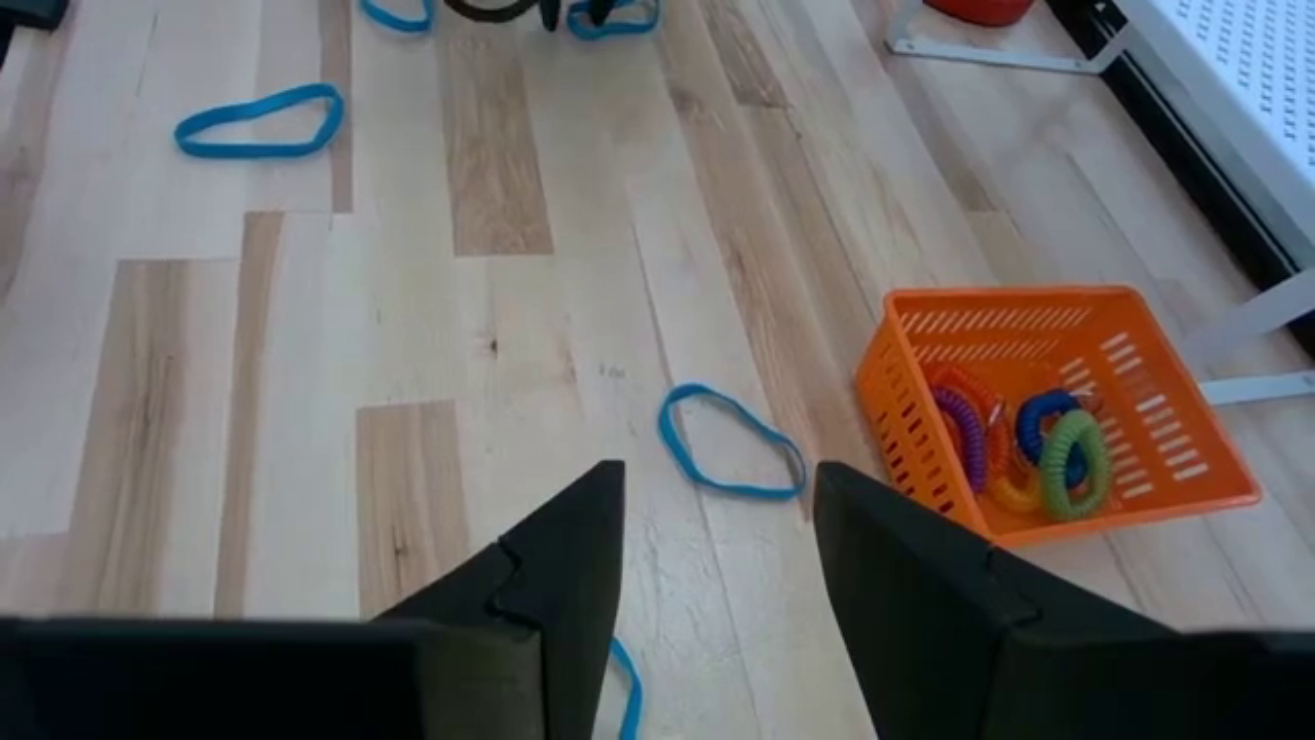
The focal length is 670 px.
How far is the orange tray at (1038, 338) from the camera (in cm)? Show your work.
True size ≈ 15.3 cm
Edges: (875, 432), (1193, 379)
Size in the image = √((1193 - 875)² + (432 - 379)²) = 322 px
Distance from the camera = focal length × true size / size in the image = 670 × 15.3 / 322 = 31.8 cm
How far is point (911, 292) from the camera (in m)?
0.289
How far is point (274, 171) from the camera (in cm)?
30.6
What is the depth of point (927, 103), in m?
0.473
